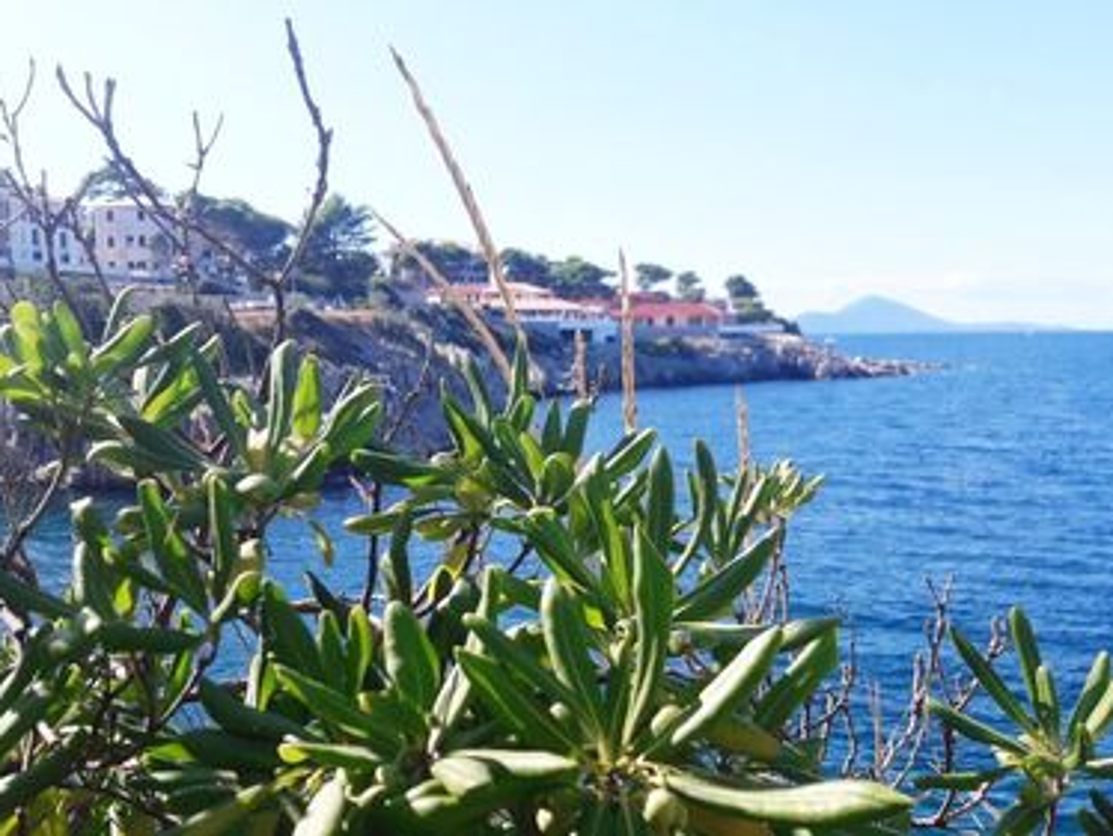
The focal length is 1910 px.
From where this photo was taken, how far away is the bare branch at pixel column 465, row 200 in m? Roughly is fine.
Approx. 1.2 metres
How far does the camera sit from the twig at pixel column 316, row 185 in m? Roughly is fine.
Approx. 1.3 metres
